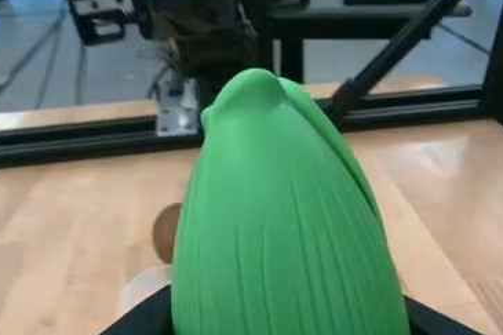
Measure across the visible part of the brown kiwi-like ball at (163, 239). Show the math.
Real size ≈ 4.6 cm
Endpoints: (160, 259), (169, 206)
Size in the image = √((169 - 160)² + (259 - 206)²) = 54 px
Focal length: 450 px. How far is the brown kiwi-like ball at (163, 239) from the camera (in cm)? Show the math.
Distance from the camera = focal length · real size / size in the image = 450 · 4.6 / 54 = 38.3 cm
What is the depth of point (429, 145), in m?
0.530
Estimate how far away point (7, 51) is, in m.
3.546
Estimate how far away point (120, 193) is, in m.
0.484
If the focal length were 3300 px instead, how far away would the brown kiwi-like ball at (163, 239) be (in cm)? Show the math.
Distance from the camera = focal length · real size / size in the image = 3300 · 4.6 / 54 = 281.1 cm
